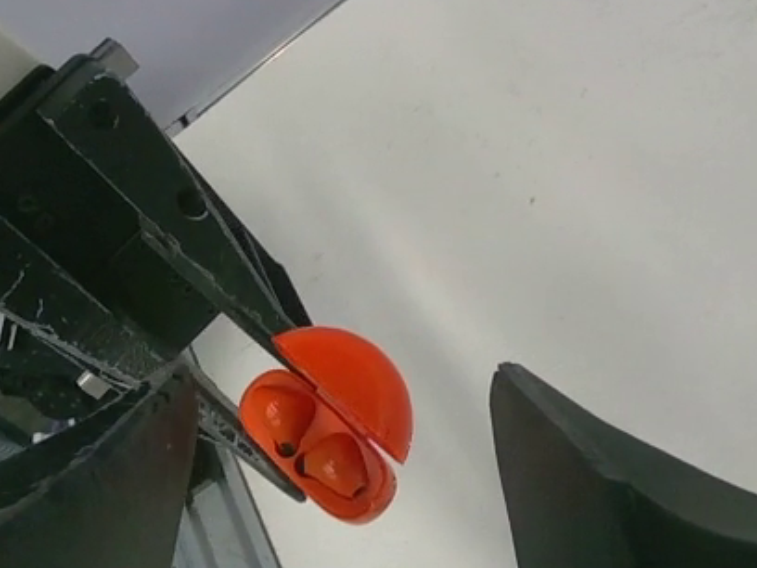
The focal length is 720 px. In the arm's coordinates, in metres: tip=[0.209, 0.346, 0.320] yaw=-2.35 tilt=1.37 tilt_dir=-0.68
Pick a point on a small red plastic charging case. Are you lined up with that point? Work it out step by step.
Small red plastic charging case: pixel (331, 422)
Where the gripper would land if lowered vertically: (398, 414)
Gap right in the picture ≈ -0.021 m
Gap up in the picture ≈ 0.003 m
Picture right, in the arm's axes = (cos(yaw), sin(yaw)) = (cos(-2.35), sin(-2.35)) = (-0.703, -0.711)
Picture up, in the arm's axes = (-sin(yaw), cos(yaw)) = (0.711, -0.703)
Move = gap right · picture right + gap up · picture up = -0.021 · (-0.703, -0.711) + 0.003 · (0.711, -0.703) = (0.017, 0.013) m
Target = tip + move = (0.209, 0.346) + (0.017, 0.013) = (0.226, 0.359) m
Length of the move = √(0.017² + 0.013²) = 0.021 m
Lined up (within 0.02 m)? 0.021 ≥ 0.02, so no
